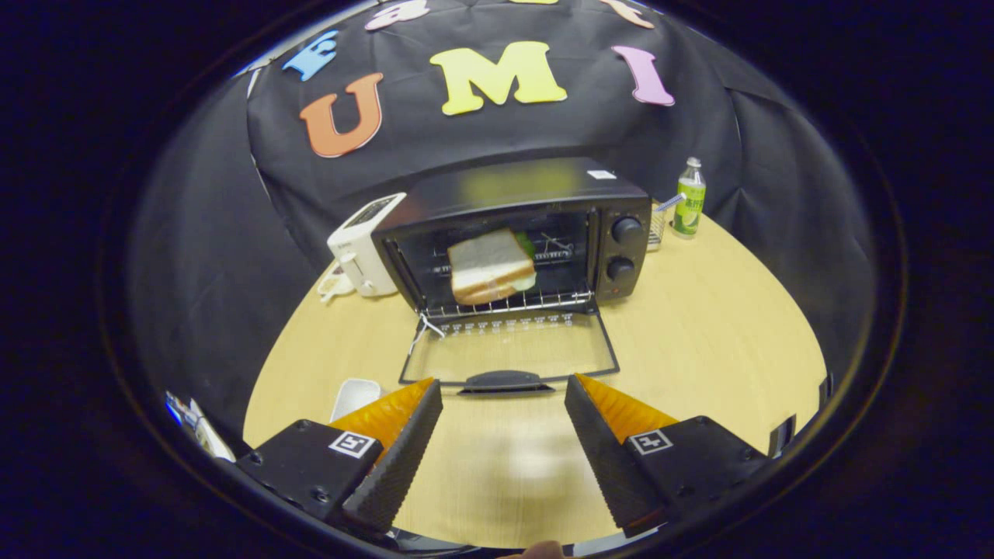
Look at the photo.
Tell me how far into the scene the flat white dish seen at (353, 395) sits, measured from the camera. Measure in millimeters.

266 millimeters.

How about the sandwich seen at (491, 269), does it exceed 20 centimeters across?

No.

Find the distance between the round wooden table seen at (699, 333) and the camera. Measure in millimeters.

267 millimeters.

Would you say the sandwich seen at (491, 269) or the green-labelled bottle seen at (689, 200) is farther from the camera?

The green-labelled bottle.

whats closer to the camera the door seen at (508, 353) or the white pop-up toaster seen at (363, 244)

The door.

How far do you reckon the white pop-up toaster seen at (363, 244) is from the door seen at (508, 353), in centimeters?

30.1 centimeters.

